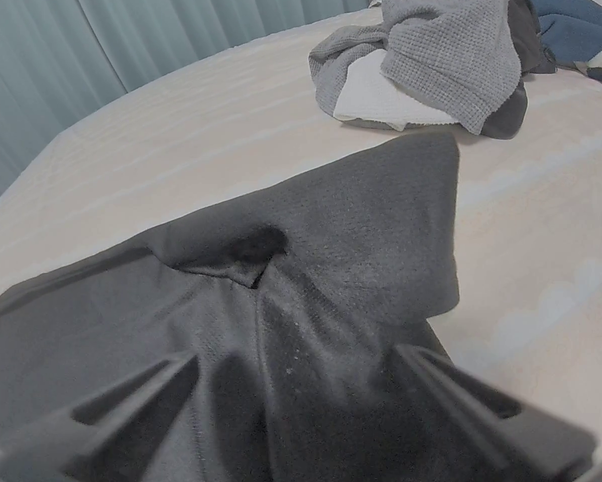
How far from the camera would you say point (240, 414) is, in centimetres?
9 cm
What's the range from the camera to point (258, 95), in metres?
0.32 m
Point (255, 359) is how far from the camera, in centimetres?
10 cm
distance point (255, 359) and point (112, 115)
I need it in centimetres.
84 cm
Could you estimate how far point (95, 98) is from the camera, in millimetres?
1038 mm
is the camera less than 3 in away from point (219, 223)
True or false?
false
